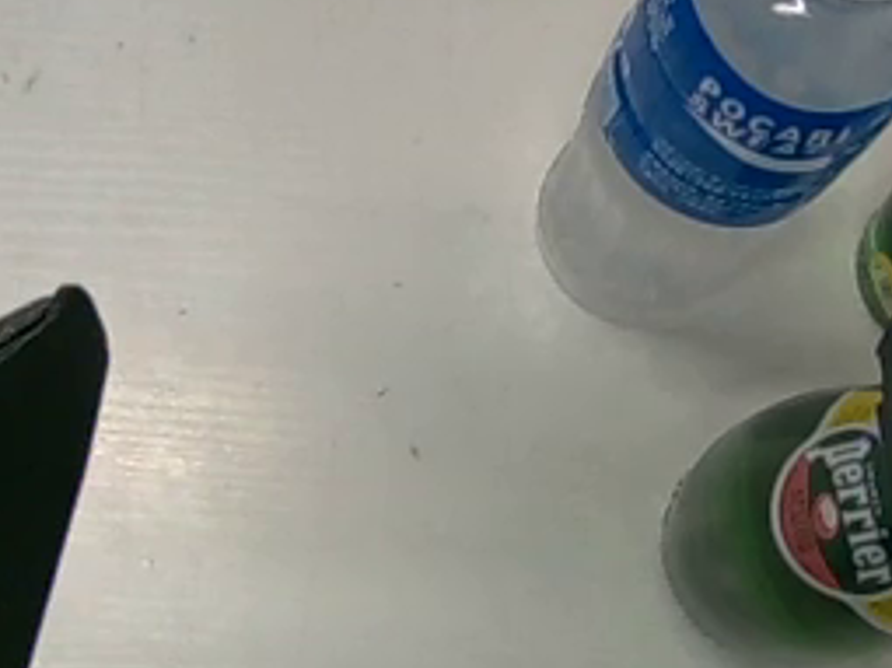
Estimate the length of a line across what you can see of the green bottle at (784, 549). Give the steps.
Real size ≈ 5.8 cm
Edges: (761, 415), (803, 657)
Size in pixels = √((803 - 761)² + (657 - 415)²) = 246 px
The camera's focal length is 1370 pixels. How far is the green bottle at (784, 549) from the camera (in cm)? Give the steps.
Depth = focal length × real size / size in pixels = 1370 × 5.8 / 246 = 32.3 cm
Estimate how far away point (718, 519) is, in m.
0.349
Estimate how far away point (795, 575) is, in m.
0.312
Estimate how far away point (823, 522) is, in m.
0.302
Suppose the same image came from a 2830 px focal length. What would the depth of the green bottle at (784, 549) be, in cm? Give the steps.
Depth = focal length × real size / size in pixels = 2830 × 5.8 / 246 = 66.7 cm
